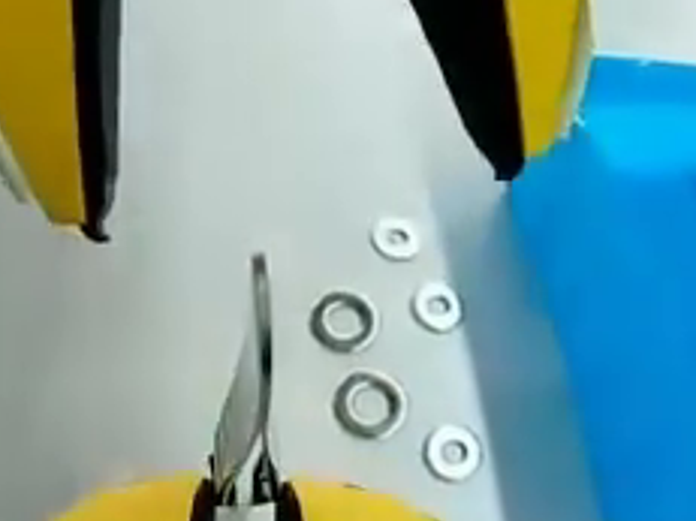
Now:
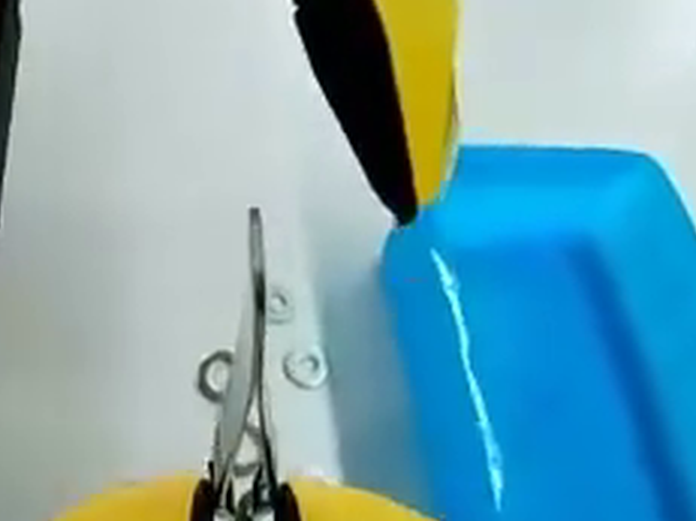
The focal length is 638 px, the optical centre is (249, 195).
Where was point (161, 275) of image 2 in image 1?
[259, 214]
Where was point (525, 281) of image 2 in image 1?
[654, 220]
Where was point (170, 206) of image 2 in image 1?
[264, 141]
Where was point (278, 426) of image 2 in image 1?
[408, 381]
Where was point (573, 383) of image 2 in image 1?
out of view
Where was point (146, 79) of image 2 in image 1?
[226, 17]
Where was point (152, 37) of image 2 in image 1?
out of view
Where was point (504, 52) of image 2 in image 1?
out of view
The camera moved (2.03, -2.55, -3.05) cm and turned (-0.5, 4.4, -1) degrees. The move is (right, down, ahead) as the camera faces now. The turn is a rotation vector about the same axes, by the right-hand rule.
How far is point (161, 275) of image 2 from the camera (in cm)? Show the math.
Same point in image 1: (259, 214)
Lens distortion: small
Corrected for the turn = (259, 214) rotated by (0.5, -4.4, 1) degrees = (210, 208)
Parallax in y = 208 − 275 = -67 px
Pixels from centre = 208 − 195 = 13 px
Depth = (focal length × move down − pixels from centre × move ahead) / parallax = (638 × (-2.55) − 13 × (-3.05)) / (-67) = (-1626.9 − (-39.65)) / (-67) = -1587.25 / (-67) = 23.7 cm
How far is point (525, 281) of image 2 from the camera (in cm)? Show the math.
Same point in image 1: (654, 220)
Lens distortion: too large to triangulate
Depth ≈ 24.4 cm
